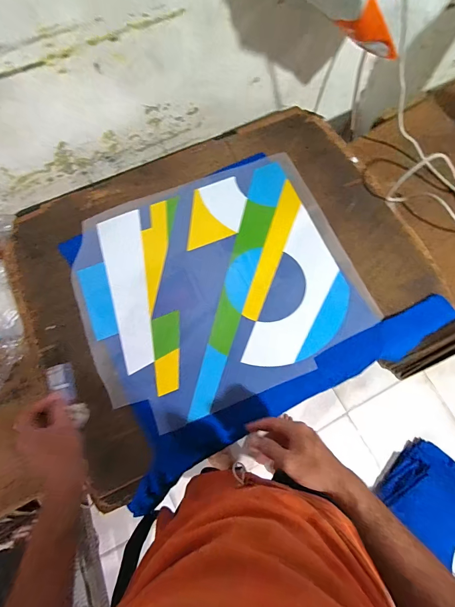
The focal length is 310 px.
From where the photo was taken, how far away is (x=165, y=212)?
0.69m

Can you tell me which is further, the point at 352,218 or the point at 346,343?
the point at 352,218

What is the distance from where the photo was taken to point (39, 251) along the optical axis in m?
0.64

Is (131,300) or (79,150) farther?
(79,150)

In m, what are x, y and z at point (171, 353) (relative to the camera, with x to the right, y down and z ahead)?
(-0.107, 0.097, 0.589)

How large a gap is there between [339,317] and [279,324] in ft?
0.39

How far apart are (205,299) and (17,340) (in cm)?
38.7

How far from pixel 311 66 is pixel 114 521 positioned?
5.227ft

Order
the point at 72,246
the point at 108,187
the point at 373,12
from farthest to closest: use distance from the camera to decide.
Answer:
the point at 108,187, the point at 72,246, the point at 373,12

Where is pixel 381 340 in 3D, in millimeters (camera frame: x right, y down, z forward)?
(309, 74, 613)

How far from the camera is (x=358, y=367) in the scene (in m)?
0.61

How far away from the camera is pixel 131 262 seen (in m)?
0.64

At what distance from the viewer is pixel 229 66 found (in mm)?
676

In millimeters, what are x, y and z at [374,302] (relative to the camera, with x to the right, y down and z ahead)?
(297, -3, 616)

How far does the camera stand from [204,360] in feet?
1.93

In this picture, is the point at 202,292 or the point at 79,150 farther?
the point at 79,150

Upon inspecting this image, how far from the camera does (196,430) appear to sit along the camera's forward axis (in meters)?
0.55

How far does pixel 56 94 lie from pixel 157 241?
1.035ft

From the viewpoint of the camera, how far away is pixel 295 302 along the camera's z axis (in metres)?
0.62

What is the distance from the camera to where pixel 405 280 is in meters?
0.63

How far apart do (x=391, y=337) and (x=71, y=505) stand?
607 millimetres

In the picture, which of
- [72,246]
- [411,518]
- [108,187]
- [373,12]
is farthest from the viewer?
[411,518]

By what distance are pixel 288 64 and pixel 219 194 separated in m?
0.36
